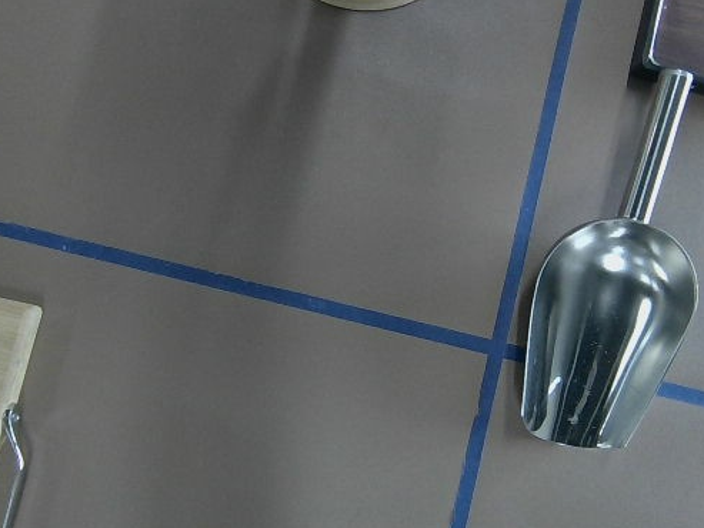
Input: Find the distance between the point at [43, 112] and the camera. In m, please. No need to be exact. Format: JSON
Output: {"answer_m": 0.43}
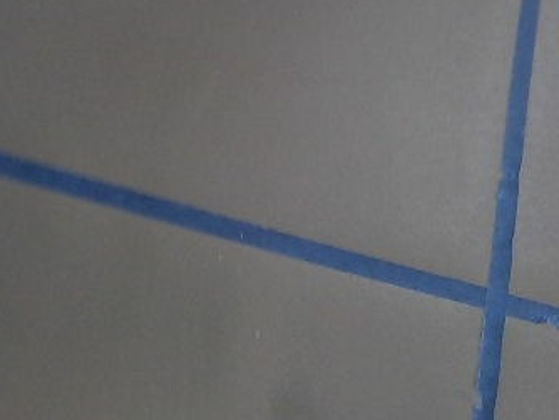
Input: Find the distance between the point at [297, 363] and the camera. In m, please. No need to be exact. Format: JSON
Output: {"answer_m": 0.31}
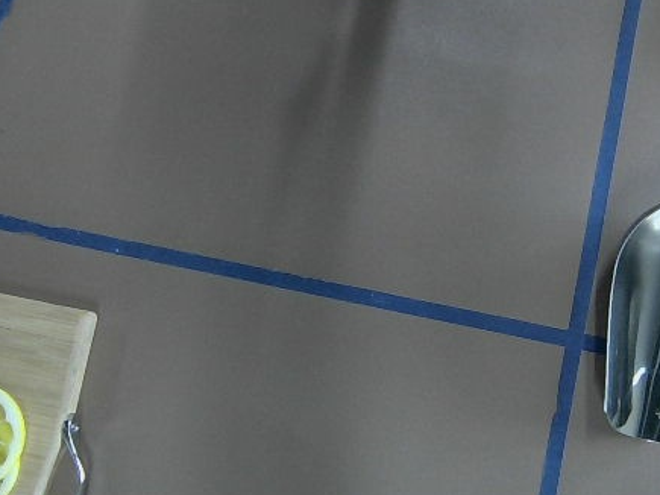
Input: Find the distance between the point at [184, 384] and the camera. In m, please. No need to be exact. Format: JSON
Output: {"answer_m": 0.44}
